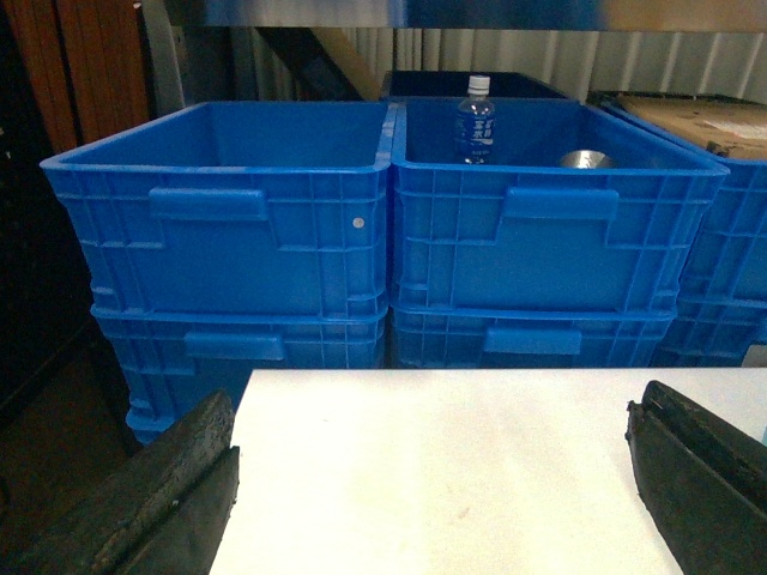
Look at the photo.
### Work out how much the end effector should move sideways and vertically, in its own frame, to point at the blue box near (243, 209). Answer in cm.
left by 13.5 / down by 7.6

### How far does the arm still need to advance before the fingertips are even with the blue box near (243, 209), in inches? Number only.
12.8

